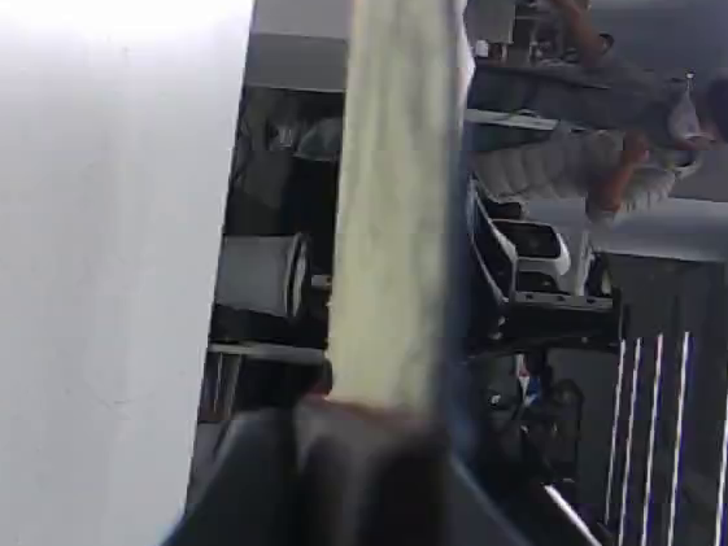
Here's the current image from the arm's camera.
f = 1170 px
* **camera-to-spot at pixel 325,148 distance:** 4.11 m
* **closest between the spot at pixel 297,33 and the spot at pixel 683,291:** The spot at pixel 297,33
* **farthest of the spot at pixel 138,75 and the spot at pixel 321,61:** The spot at pixel 321,61
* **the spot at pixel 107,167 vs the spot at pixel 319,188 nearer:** The spot at pixel 107,167
